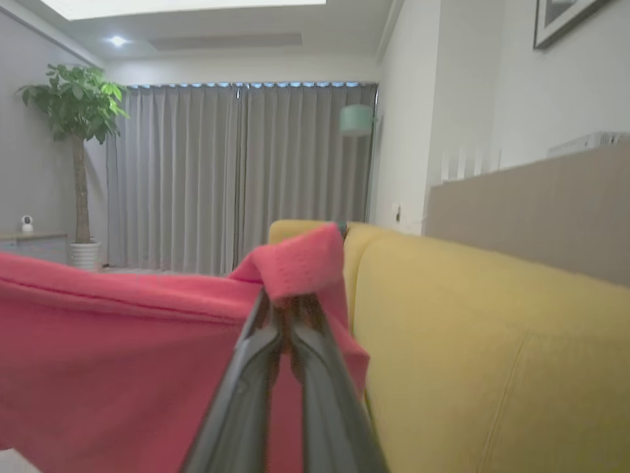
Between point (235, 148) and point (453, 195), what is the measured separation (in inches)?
108.81

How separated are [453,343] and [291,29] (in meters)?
3.356

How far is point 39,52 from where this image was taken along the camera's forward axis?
2.671 m

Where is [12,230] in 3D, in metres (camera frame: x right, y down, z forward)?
(-2.506, -0.059, 2.414)

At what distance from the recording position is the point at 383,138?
2.916m

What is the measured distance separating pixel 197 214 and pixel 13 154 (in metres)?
1.696

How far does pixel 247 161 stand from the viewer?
3572mm

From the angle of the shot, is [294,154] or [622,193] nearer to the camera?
[622,193]

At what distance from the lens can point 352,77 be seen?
3.467 meters

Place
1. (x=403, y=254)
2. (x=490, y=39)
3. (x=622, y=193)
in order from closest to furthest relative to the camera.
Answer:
(x=622, y=193)
(x=403, y=254)
(x=490, y=39)

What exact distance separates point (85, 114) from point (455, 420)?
3.530 metres

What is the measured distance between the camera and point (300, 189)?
11.733ft

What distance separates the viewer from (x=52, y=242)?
2421mm

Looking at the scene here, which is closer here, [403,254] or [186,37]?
[403,254]

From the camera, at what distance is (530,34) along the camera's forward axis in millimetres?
1331

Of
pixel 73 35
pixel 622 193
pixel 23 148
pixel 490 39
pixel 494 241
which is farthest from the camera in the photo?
pixel 73 35

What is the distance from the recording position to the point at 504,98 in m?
1.498

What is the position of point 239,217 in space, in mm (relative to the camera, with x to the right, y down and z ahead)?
(-856, -210, 3599)

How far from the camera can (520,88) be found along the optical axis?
1.386 metres

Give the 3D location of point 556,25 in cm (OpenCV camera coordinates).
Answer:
(77.5, -67.5, 112.5)

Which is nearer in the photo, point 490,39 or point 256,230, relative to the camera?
point 490,39

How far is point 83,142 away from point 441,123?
3099 millimetres

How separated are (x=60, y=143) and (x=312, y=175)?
98.68 inches
